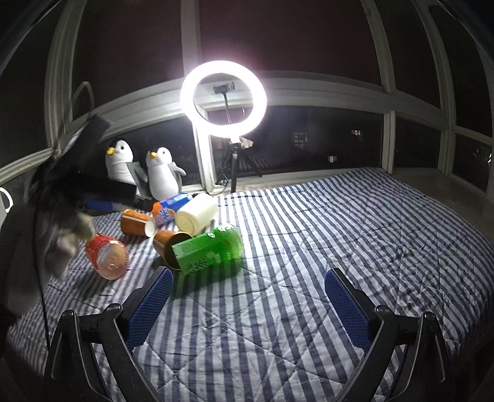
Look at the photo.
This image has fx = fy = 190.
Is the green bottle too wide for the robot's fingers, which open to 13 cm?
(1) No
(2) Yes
1

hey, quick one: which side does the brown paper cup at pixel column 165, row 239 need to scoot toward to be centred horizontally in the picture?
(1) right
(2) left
1

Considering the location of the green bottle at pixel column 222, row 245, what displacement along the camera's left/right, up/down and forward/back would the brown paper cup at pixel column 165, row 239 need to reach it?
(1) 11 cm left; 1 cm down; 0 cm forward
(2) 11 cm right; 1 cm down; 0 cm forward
2

